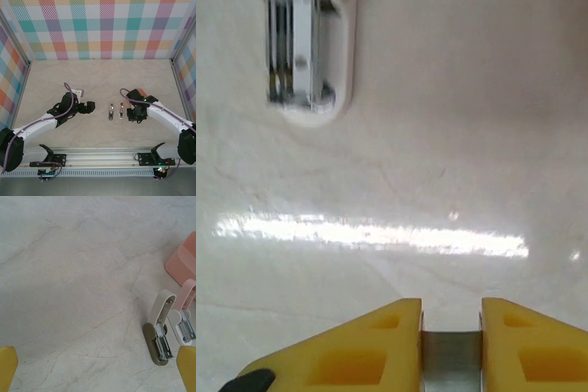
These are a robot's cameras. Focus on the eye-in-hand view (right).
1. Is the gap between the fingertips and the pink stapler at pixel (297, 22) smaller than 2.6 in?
nope
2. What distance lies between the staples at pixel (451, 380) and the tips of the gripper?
Looks like 1.2 cm.
